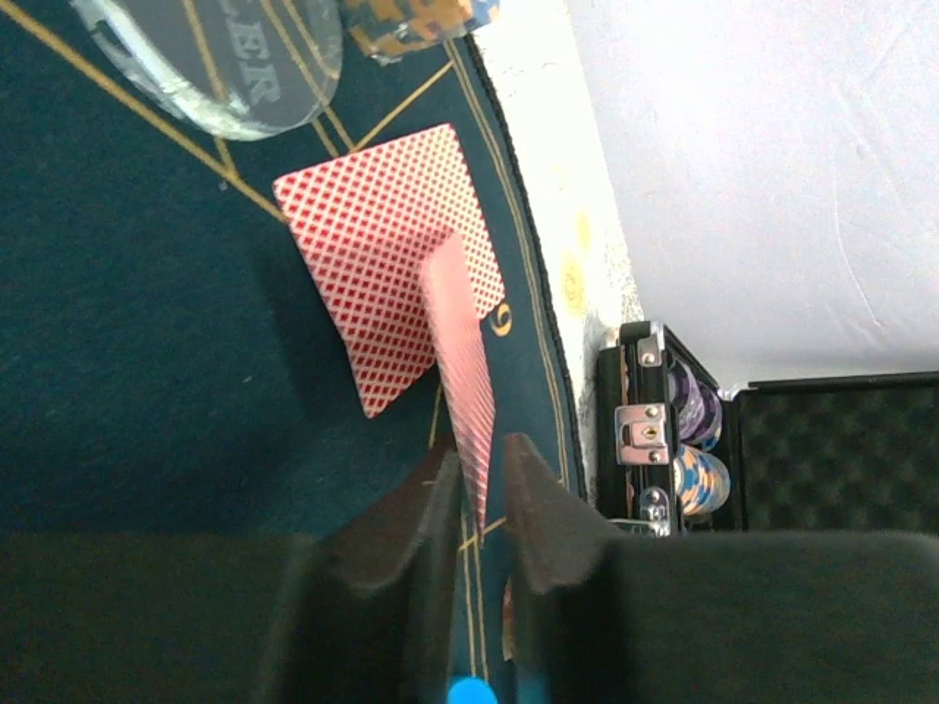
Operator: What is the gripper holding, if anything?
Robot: A red-and-white patterned playing card
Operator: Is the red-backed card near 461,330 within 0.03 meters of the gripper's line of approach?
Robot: yes
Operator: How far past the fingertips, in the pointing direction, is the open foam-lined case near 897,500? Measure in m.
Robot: 0.13
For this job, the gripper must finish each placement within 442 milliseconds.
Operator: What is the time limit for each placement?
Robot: The time limit for each placement is 442 milliseconds.
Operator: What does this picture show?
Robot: A dark gripper holds a red-and-white patterned playing card above another one on a dark blue mat with gold lines, with a clear lettered disc, patterned chips and an open black case nearby.
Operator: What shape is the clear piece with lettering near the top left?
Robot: It is round, like a thick disc.
